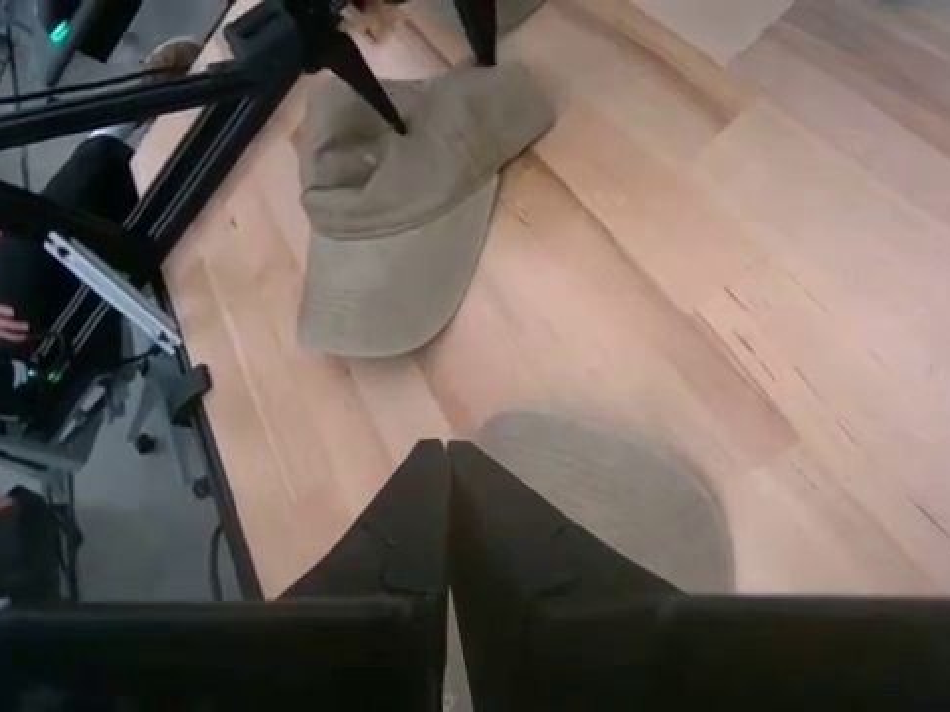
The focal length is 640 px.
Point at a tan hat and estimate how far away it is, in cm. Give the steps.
Position in the image: (622, 487)
Endpoints: (497, 415), (731, 555)
Size in the image = √((731 - 497)² + (555 - 415)²) = 273 px
True size ≈ 12.0 cm
Distance = focal length · true size / size in the image = 640 · 12.0 / 273 = 28.1 cm
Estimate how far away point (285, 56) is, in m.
0.311
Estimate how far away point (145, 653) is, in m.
0.034
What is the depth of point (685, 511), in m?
0.274
